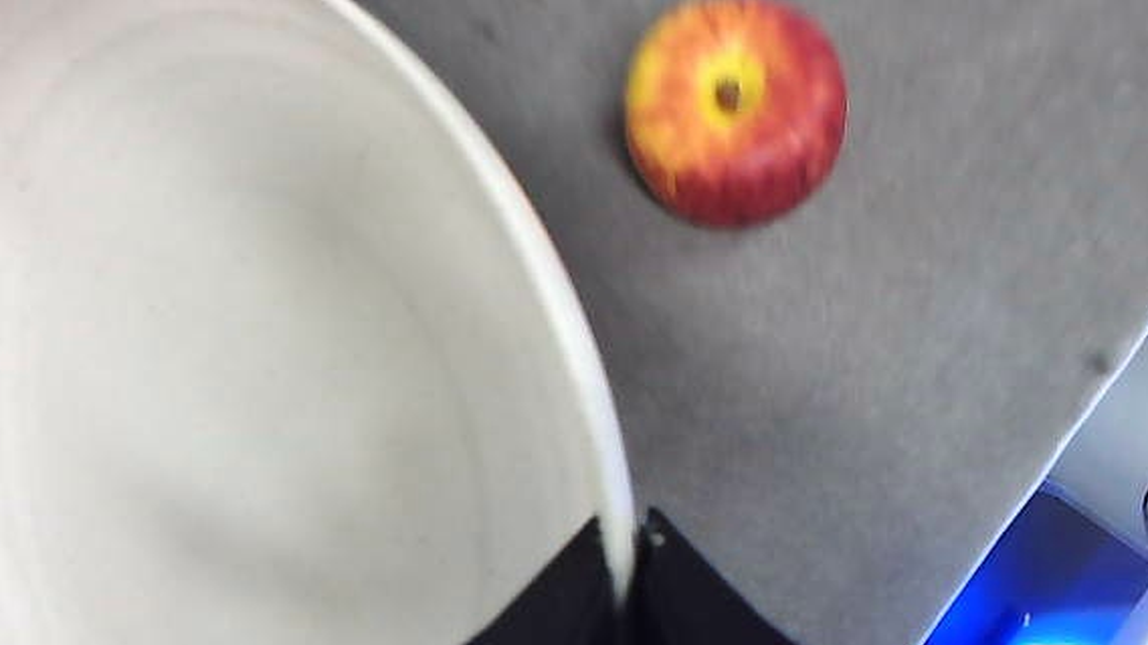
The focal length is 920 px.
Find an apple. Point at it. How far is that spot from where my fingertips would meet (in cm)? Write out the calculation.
Where the fingertips would meet: pixel (627, 540), depth: about 13.3 cm
Apple: pixel (736, 85), depth: about 30.7 cm
Ahead = object depth - fingertip depth = 30.7 - 13.3 = 17.4 cm
Right of the fingertips: about 3.7 cm
Down from the fingertips: about -11.7 cm
Total distance = sqrt(ahead^2 + right^2 + down^2) = sqrt(17.4^2 + 3.7^2 + (-11.7)^2) = 21.3 cm
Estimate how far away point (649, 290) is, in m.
0.331
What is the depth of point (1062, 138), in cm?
33.0
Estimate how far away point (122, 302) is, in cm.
18.7
